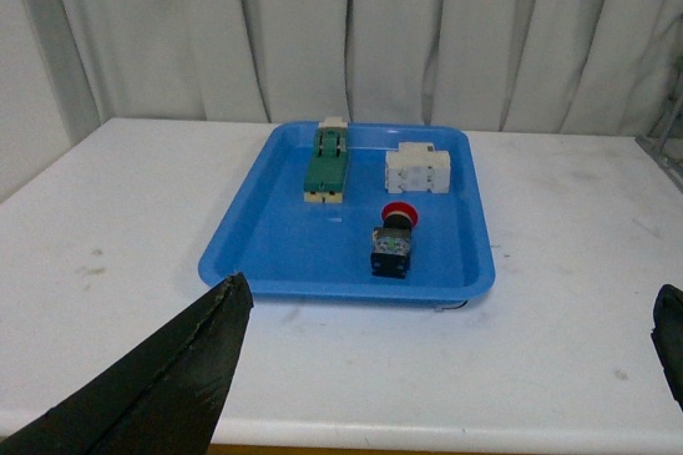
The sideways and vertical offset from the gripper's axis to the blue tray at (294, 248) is 113 mm left and 246 mm down.
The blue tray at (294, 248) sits 421 mm from the gripper's fingertips.
